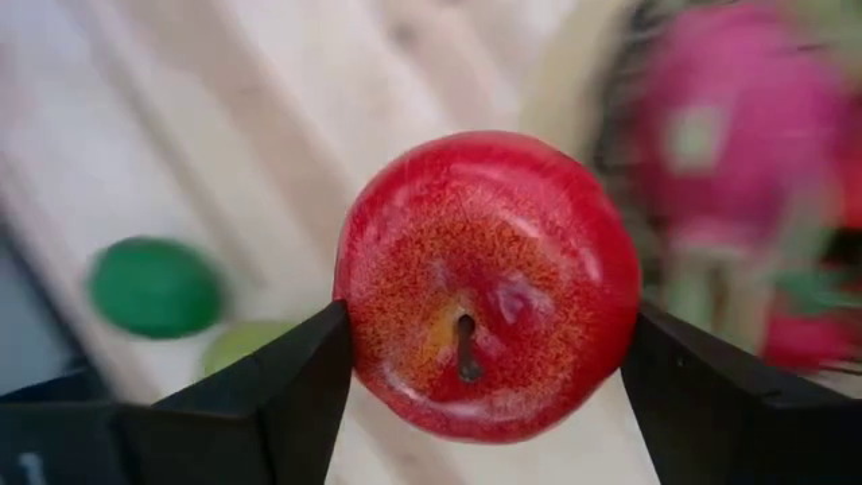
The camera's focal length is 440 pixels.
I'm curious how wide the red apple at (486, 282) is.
Just about 6.3cm.
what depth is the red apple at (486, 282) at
It's 8.8cm away.
